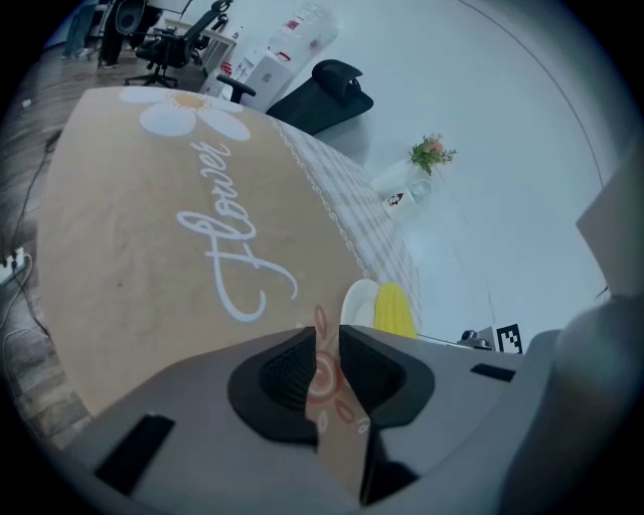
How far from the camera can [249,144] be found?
0.157 meters

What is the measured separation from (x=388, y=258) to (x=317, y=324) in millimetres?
294

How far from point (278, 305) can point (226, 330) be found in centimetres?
4.0

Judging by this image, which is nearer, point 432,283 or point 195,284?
point 195,284

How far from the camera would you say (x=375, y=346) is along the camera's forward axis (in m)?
0.068

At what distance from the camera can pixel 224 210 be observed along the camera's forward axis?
104mm

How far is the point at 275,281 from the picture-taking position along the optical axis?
0.114 metres

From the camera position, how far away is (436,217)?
63.4 cm

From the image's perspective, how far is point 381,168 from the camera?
0.710 metres

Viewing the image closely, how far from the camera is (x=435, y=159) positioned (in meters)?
0.462

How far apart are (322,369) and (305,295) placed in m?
0.064

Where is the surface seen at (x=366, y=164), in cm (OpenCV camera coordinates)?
(23.1, -49.2, 74.2)

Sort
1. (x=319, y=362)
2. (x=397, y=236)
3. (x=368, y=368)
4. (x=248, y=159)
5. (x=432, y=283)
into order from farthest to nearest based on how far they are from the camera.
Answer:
(x=432, y=283) → (x=397, y=236) → (x=248, y=159) → (x=319, y=362) → (x=368, y=368)

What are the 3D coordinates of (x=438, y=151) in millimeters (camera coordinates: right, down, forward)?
(440, -400, 438)

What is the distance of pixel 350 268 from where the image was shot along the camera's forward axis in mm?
204

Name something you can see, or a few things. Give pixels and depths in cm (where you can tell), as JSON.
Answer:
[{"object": "plate", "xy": [357, 300]}, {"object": "tablecloth", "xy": [327, 378], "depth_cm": 10.5}]

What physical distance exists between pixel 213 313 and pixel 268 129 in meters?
0.285

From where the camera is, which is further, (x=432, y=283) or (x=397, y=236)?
(x=432, y=283)
